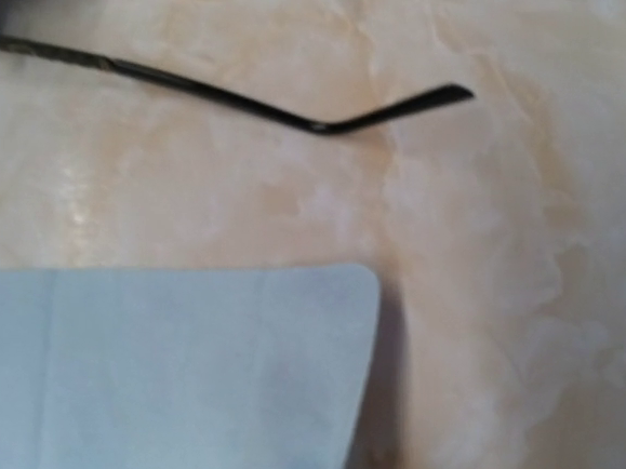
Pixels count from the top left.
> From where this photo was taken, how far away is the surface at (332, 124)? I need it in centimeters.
14.9
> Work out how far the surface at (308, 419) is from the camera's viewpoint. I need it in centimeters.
12.5
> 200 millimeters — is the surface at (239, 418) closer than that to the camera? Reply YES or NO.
YES
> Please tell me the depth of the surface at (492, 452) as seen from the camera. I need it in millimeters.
126
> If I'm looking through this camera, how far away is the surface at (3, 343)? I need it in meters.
0.130
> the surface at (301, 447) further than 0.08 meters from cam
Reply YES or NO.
YES
